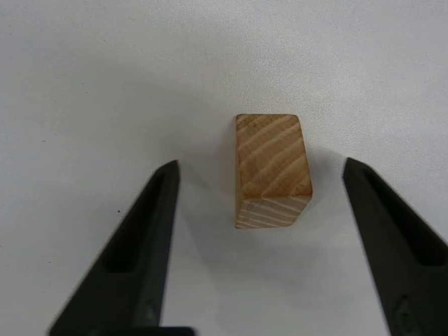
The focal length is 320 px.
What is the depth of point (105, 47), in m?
0.113
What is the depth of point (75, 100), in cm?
11.8
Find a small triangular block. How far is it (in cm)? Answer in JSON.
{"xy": [271, 171], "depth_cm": 11.7}
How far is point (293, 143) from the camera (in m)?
0.121
